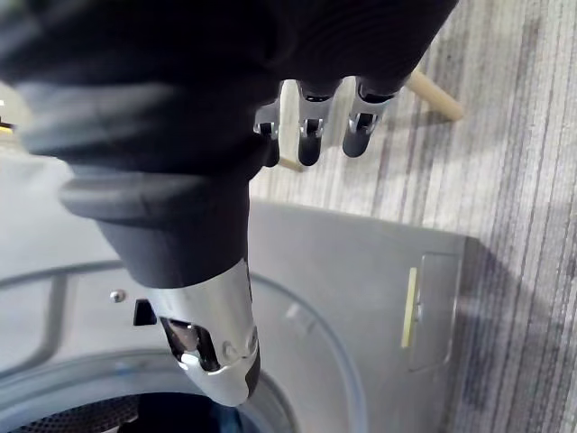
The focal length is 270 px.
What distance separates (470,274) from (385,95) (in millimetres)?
385

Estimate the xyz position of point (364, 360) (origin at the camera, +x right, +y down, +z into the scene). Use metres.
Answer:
(0.087, 0.136, 0.281)

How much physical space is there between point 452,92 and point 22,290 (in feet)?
1.853

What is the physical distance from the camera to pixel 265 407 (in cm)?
22.2

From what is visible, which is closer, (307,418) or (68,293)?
(68,293)

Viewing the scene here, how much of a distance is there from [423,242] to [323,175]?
1.289ft

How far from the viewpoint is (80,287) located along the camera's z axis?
0.473 ft

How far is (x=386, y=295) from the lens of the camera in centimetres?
29.1

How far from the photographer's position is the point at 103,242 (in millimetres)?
147

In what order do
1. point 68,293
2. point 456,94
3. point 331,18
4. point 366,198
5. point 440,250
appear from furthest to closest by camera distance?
point 366,198 → point 456,94 → point 440,250 → point 68,293 → point 331,18

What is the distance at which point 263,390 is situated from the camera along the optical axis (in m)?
0.218

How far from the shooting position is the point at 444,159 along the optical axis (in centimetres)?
44.0

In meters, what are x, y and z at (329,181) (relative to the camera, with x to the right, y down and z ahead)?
(0.121, -0.112, 0.663)

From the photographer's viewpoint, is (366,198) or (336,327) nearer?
(336,327)

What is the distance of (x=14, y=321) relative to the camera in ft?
0.429

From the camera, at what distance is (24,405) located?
138 mm

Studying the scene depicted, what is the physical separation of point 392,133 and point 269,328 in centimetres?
46.6

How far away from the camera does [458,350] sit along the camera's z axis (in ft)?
1.289

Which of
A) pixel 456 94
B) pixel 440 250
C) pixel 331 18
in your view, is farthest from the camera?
pixel 456 94

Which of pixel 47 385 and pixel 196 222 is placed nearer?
pixel 196 222

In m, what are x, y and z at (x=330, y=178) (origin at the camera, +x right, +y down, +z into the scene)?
(0.122, -0.121, 0.661)

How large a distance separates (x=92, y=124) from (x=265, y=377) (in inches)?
8.74

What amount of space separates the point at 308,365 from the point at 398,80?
0.748 feet
